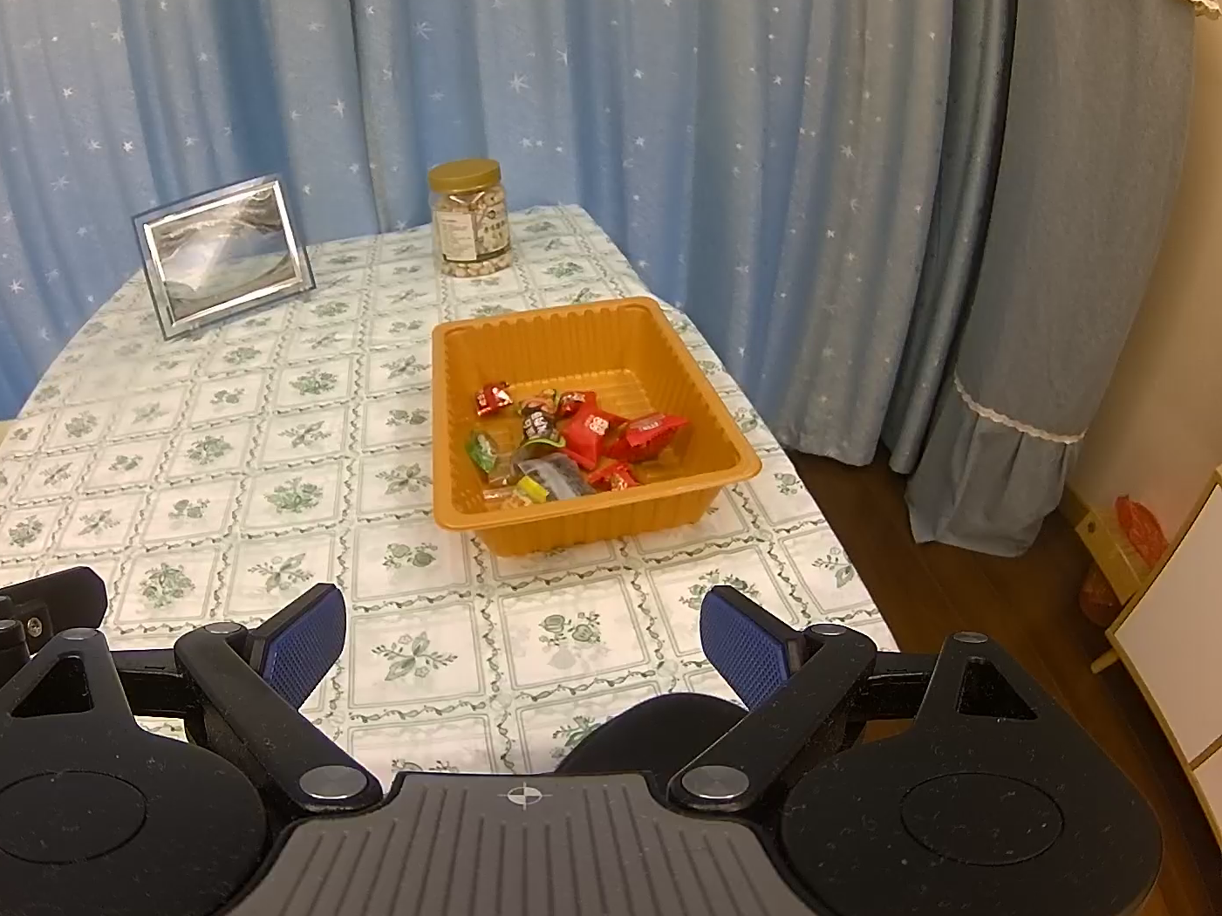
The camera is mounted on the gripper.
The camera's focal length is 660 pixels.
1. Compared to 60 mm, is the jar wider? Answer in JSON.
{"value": true}
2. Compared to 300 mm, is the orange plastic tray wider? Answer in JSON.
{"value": false}
